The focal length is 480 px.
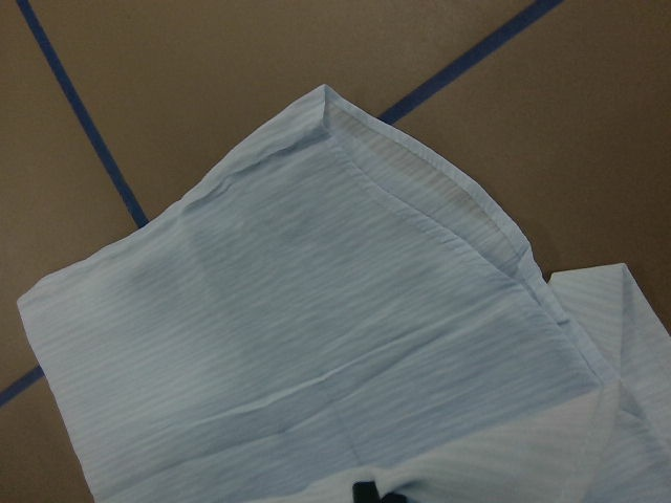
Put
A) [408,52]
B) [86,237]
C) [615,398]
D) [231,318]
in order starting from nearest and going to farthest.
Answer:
[615,398], [408,52], [231,318], [86,237]

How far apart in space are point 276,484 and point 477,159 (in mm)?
244

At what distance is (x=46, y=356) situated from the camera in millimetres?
373

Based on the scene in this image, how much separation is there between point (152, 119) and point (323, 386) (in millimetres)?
229

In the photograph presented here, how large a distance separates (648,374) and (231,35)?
33.8 cm

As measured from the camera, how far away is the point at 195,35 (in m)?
0.352

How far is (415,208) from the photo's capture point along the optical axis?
0.299 m

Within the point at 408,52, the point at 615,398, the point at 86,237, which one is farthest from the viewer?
the point at 86,237

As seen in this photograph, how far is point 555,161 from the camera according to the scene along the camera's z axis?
280 millimetres

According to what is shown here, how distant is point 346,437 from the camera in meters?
0.306

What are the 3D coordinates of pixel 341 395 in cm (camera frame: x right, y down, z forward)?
(0.3, 9.3, 30.8)

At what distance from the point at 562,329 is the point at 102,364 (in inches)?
12.45

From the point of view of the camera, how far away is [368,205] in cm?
30.8

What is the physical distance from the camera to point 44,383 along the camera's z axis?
0.380 m

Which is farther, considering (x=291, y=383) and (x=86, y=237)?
(x=86, y=237)

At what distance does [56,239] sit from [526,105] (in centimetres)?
35.4

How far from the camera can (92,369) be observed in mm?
362

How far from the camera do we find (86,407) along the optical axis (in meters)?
0.362

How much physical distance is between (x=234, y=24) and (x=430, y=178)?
0.180 metres

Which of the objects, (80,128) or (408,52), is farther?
(80,128)

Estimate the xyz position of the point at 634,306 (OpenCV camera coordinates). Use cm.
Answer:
(16.2, 3.1, 26.3)

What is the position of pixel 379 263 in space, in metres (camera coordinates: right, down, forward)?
(0.027, 0.009, 0.305)
